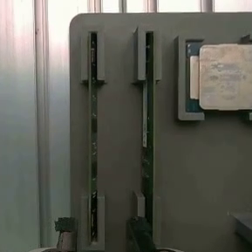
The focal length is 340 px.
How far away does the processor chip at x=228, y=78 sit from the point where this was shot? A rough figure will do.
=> 234 millimeters
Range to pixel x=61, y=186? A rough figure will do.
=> 246 millimeters
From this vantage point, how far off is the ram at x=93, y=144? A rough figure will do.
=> 227 millimeters
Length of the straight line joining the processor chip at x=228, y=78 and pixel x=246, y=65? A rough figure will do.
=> 14 millimeters
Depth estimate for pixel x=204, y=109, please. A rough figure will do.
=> 235 millimeters
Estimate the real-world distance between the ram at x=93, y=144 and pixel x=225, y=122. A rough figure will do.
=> 94 millimeters
